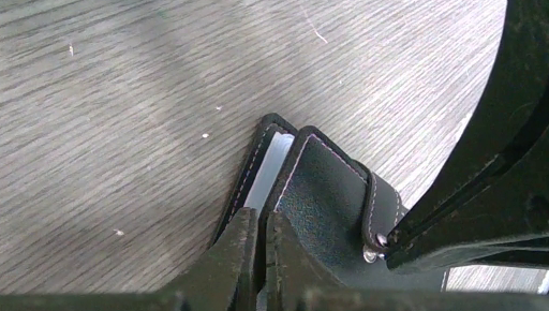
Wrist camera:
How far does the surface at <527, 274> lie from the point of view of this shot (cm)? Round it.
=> 33 centimeters
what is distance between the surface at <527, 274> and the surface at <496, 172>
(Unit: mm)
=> 264 millimeters
